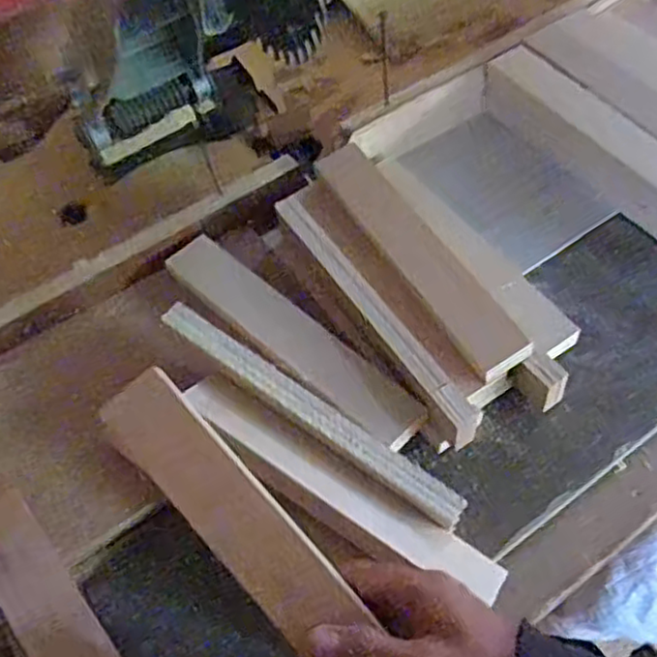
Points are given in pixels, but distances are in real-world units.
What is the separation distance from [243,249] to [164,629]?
0.29 m

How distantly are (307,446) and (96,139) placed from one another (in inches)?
14.42

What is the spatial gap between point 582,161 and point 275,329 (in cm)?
30.0

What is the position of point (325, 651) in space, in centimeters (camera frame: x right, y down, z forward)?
(-0.1, 15.9, 33.9)

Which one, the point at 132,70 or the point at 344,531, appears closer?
the point at 344,531

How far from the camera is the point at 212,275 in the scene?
1.836 ft

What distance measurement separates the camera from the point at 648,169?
54.5 cm

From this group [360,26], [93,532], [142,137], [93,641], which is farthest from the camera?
[360,26]

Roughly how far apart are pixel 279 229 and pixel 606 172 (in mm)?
277

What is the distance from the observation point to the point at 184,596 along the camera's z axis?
0.46 meters

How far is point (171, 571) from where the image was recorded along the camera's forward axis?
46.7 cm

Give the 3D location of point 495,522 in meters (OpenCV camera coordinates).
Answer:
(0.117, 0.136, 0.478)

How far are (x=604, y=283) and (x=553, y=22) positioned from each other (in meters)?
0.26

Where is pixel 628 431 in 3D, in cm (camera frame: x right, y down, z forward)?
(22.2, 7.6, 50.3)

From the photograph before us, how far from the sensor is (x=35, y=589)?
43.8 centimetres

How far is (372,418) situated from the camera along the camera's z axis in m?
0.47

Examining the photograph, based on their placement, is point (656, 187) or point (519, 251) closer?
point (656, 187)

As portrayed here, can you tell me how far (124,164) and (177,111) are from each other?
71 mm

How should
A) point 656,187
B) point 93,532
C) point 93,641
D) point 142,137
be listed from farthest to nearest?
point 142,137 → point 656,187 → point 93,532 → point 93,641

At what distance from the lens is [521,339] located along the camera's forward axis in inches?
18.64

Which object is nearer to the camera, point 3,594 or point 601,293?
point 3,594

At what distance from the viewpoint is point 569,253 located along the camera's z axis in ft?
1.92

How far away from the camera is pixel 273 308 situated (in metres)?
0.54
